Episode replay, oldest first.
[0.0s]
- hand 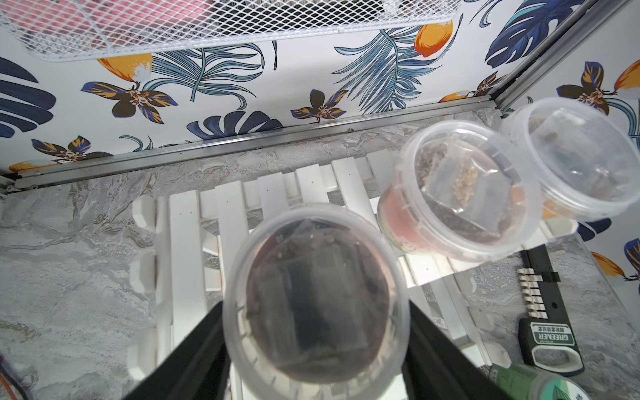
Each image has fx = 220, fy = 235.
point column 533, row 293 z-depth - 42 cm
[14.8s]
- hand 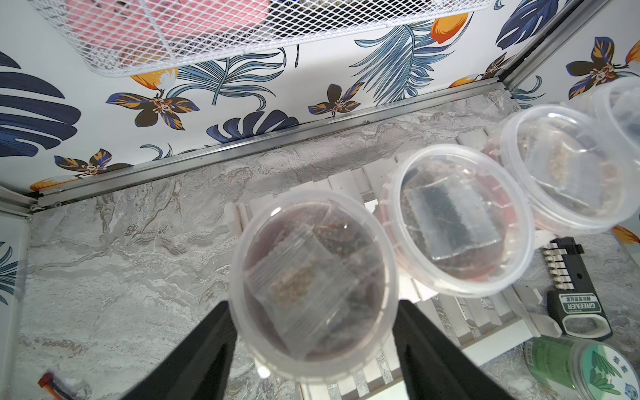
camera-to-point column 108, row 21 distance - 14 cm
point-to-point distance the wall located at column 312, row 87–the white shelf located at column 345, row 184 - 33 cm
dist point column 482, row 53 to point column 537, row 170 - 58 cm
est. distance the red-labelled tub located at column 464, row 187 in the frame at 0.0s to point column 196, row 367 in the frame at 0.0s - 13 cm
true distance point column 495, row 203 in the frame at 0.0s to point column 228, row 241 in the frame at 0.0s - 16 cm
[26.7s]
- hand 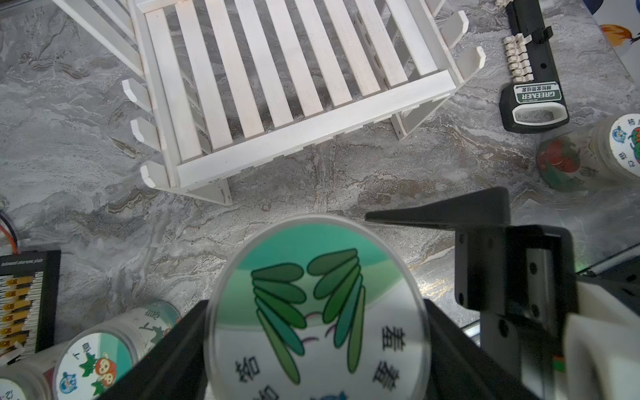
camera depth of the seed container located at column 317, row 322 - 8 cm
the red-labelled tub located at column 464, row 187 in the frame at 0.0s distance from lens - 12 cm
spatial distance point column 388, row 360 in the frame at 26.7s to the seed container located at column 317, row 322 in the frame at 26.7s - 3 cm
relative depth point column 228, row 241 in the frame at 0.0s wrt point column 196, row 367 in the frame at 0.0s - 9 cm
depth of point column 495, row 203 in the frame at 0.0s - 11 cm
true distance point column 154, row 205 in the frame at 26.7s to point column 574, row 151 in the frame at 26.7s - 60 cm
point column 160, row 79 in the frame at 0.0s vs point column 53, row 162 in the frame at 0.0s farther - point column 53, row 162 in the frame at 0.0s
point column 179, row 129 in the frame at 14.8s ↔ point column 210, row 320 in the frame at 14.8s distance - 45 cm
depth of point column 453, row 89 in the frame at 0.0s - 57 cm
